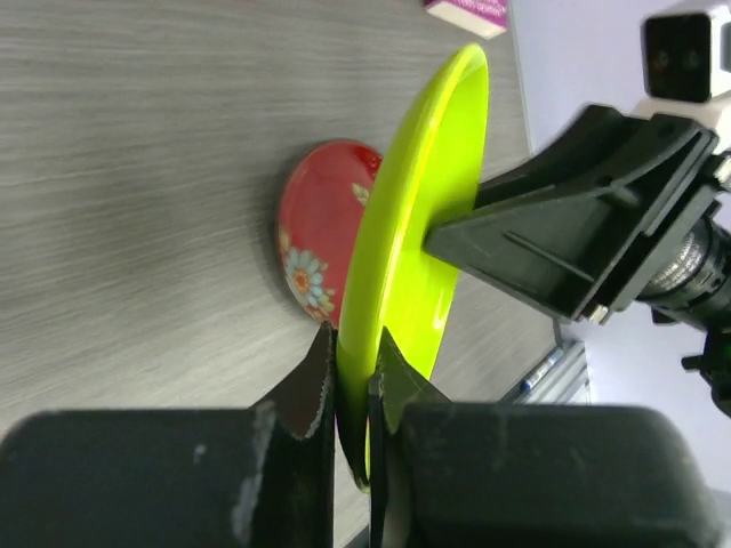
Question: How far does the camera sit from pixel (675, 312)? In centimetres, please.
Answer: 24.6 centimetres

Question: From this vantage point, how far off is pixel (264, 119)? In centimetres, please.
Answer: 33.0 centimetres

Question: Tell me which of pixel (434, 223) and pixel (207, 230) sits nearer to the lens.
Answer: pixel (434, 223)

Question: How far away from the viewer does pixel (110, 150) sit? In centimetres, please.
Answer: 25.7 centimetres

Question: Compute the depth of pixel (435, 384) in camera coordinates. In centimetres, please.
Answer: 47.3 centimetres

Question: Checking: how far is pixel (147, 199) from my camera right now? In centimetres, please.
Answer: 27.2 centimetres

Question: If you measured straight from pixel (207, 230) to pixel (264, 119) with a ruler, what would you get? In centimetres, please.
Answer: 9.6 centimetres

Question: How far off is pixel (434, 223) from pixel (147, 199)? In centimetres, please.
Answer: 17.9 centimetres

